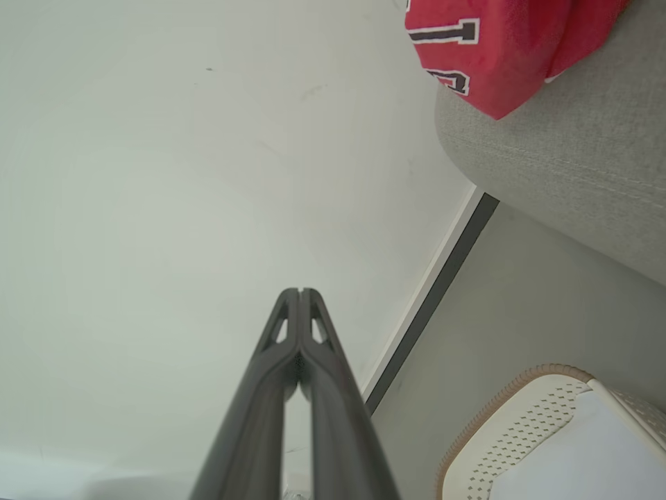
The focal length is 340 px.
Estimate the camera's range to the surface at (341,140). About 0.616 metres.
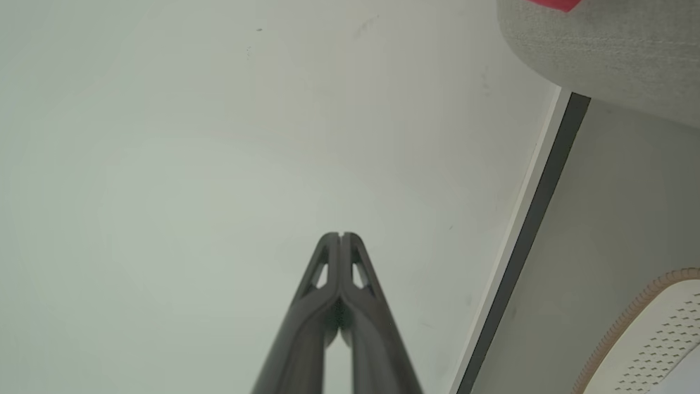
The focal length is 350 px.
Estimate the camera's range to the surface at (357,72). About 0.590 metres.
